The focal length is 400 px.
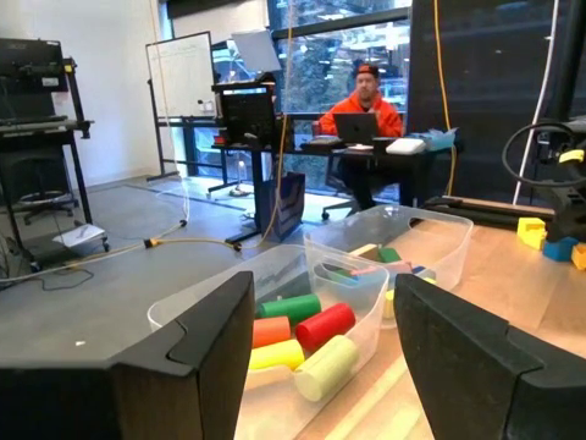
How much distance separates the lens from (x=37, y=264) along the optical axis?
8.673ft

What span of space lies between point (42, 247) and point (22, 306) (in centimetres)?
74.2

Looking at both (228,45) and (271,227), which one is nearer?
(271,227)

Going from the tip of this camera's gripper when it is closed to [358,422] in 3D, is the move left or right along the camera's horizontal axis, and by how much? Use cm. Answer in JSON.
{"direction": "right", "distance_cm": 4.5}

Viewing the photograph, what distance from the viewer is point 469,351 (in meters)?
0.07

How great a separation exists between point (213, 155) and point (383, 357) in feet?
14.62

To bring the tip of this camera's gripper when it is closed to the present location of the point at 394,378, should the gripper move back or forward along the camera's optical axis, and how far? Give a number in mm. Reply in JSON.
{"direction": "forward", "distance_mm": 246}

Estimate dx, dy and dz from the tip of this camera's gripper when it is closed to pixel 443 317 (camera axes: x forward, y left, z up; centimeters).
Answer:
(-3.0, -2.4, 0.1)

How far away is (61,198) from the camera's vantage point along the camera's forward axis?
3074mm

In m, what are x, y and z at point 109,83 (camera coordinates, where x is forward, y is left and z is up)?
(4.372, 2.072, 1.534)

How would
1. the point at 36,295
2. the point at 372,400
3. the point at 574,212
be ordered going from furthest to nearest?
the point at 36,295
the point at 574,212
the point at 372,400

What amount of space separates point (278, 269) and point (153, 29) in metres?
5.04

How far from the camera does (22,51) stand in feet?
7.51

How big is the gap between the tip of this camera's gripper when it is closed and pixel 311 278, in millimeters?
336

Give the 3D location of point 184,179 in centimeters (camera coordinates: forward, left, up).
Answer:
(480.9, 132.8, 50.1)

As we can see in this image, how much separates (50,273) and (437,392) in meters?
3.09

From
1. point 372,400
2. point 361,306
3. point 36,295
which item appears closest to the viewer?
point 372,400

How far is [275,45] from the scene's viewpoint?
12.009 ft

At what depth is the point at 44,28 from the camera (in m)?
3.80

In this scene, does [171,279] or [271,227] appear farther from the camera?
[271,227]

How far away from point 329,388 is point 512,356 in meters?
0.29

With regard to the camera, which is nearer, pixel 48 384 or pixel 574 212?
pixel 48 384

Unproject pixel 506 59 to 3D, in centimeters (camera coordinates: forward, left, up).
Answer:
(265.7, -140.9, 106.3)

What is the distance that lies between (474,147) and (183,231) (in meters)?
2.36

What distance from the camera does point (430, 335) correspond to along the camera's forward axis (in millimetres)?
85

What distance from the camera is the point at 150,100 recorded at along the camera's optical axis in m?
4.76

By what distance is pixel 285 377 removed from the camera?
324 mm
